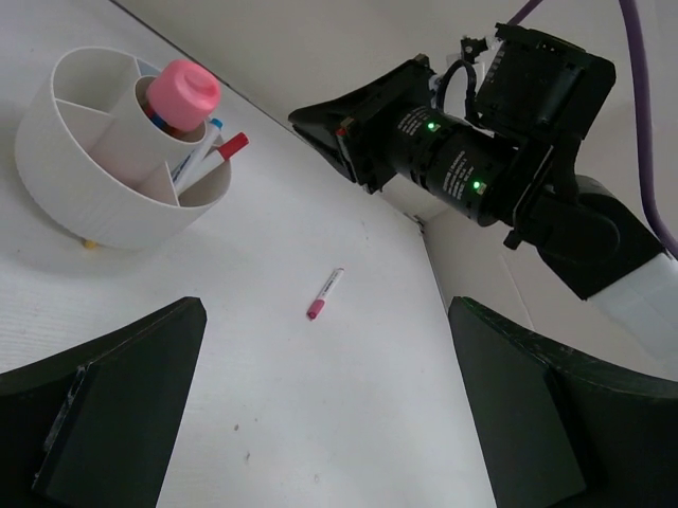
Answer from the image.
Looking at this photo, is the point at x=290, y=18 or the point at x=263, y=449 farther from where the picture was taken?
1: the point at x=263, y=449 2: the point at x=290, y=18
2
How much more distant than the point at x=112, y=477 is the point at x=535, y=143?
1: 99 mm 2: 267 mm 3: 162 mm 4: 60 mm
3
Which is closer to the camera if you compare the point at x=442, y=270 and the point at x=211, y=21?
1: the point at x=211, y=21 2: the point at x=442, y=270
1
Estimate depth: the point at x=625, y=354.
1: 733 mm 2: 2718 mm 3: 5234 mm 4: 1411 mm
1
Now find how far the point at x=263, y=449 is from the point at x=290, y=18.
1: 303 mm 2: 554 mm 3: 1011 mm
2
